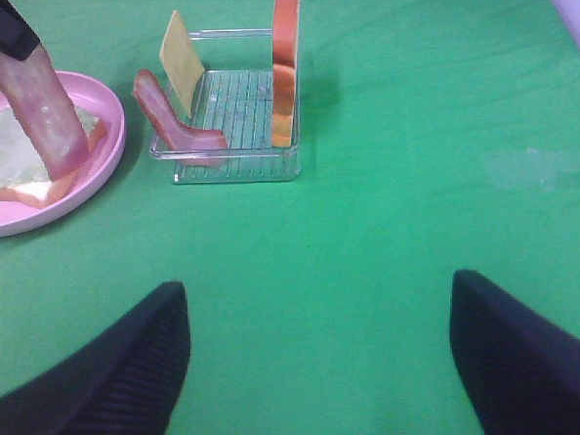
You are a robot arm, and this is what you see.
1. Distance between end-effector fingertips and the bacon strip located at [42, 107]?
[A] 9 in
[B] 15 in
B
